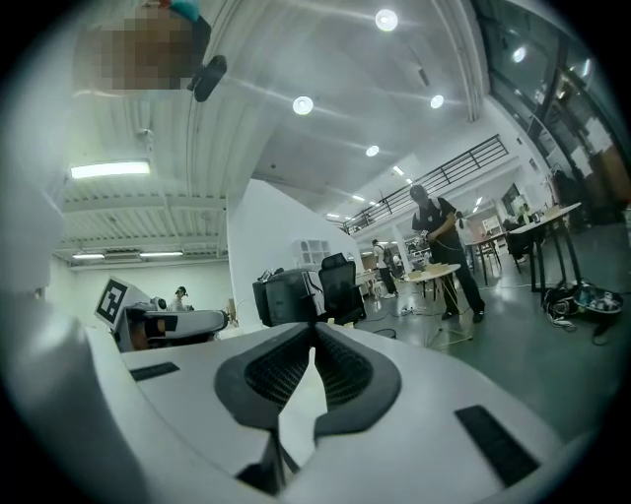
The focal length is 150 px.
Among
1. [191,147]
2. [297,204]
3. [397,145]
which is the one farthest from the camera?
[397,145]

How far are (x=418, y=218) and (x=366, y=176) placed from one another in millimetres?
6325

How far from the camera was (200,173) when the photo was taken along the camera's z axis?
169.9 centimetres

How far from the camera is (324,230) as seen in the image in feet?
14.34

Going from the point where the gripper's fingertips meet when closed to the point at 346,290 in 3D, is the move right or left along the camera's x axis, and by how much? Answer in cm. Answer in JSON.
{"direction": "right", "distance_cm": 39.8}

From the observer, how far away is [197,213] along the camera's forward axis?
2.62m

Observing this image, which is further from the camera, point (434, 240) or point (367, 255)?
point (367, 255)

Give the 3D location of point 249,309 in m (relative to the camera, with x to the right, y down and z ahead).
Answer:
(-0.826, 0.757, 1.737)

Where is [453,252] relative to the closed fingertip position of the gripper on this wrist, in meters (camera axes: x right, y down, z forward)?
(1.511, -0.029, 1.175)

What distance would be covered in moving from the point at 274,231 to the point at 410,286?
405.9cm

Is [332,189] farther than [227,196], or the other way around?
[332,189]

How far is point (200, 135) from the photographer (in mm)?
1182

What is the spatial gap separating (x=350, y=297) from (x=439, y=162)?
650.1 centimetres

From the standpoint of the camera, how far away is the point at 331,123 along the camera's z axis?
13.639 ft

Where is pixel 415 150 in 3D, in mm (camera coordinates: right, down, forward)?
(4409, -4400, 5066)

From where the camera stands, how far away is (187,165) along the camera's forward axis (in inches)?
58.09

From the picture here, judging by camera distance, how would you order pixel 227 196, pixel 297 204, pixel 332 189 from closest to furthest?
pixel 227 196
pixel 297 204
pixel 332 189

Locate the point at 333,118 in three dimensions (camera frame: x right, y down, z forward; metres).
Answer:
(0.626, -4.385, 3.981)

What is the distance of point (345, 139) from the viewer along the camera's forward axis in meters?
4.87

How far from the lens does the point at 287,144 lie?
471.6 cm

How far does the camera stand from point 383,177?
6857 mm

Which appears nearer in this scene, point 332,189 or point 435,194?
point 435,194

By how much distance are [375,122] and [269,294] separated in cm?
632.5

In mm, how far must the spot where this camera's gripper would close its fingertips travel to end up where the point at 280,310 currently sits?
1770

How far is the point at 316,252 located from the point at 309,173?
14.965 ft

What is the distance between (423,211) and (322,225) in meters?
3.10

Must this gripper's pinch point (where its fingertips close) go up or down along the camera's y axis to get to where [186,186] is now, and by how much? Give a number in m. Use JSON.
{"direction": "up", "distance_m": 1.049}
